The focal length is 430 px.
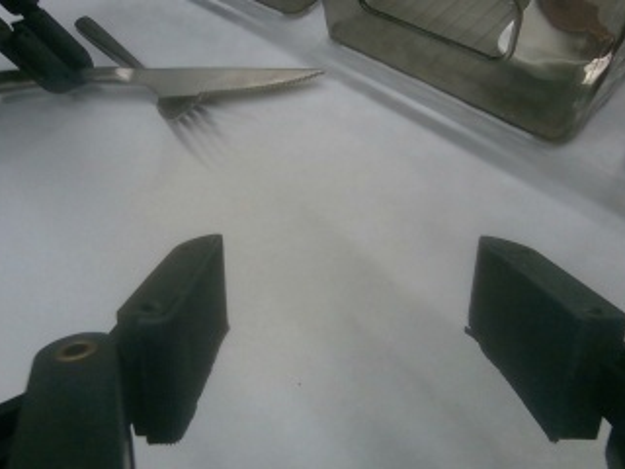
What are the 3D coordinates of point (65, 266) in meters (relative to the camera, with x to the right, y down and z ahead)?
(-0.122, 0.016, 0.208)

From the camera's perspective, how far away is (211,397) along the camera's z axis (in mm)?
163

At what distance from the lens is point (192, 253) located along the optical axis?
90 millimetres

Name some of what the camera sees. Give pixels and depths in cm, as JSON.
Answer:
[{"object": "silver metal fork", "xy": [180, 108], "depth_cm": 24.6}]

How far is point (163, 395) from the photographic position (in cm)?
6.9

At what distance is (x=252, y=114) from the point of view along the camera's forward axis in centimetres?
23.6

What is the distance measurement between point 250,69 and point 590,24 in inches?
6.45

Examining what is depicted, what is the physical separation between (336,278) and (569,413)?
0.369 ft

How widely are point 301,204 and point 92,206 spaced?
0.375 feet

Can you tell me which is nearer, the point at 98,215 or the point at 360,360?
the point at 360,360

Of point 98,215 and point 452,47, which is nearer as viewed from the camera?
point 452,47

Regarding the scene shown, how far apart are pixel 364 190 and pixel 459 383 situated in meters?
0.092

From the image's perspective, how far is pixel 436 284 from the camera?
169mm

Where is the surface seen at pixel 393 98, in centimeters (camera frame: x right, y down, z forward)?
(4.2, -7.1, 22.3)

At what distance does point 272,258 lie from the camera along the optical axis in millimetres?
189

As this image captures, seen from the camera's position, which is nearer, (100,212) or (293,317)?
(293,317)

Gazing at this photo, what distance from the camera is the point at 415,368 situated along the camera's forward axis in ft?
0.509

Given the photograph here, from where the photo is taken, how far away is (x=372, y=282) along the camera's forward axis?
0.573 ft
